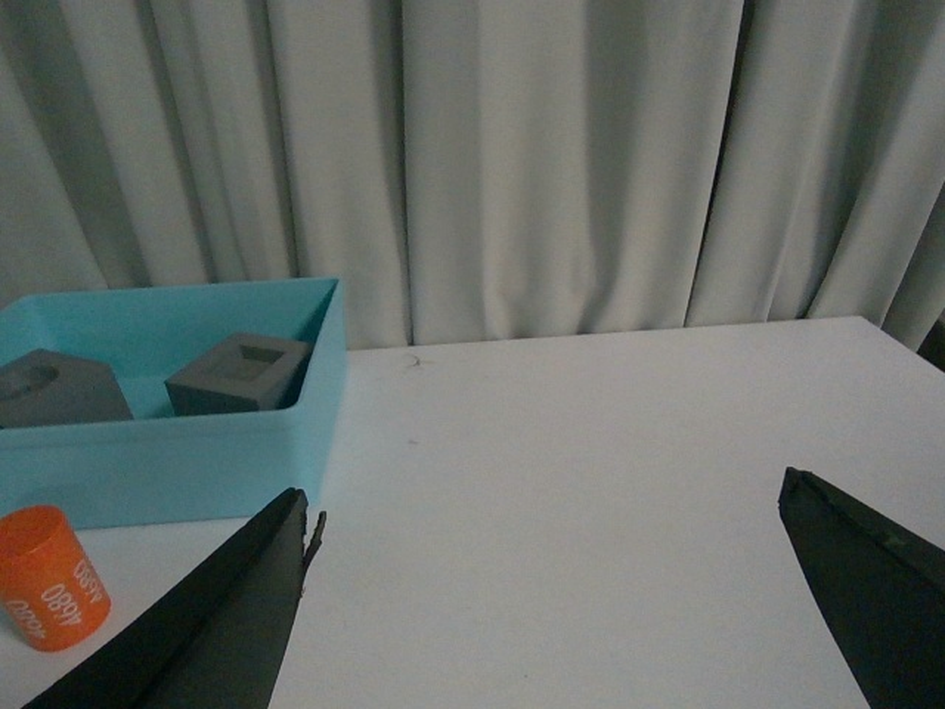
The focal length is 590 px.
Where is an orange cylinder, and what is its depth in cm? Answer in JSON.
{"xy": [53, 597], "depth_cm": 34.6}
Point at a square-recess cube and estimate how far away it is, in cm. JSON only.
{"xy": [254, 372], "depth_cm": 49.3}
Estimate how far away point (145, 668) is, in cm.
6.2
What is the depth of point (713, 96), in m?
0.546
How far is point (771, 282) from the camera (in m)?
0.670
